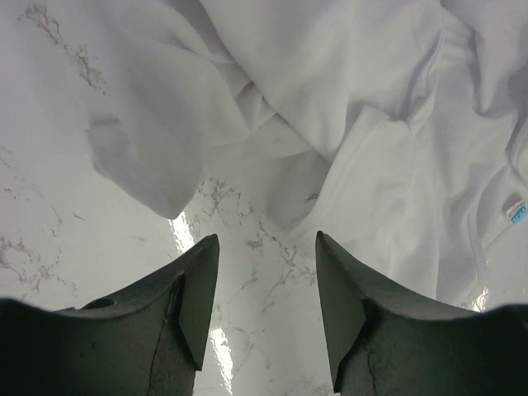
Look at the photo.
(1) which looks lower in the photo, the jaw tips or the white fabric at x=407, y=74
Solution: The jaw tips.
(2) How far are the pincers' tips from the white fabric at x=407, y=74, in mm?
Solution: 158 millimetres.
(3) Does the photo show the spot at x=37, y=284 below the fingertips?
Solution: Yes.
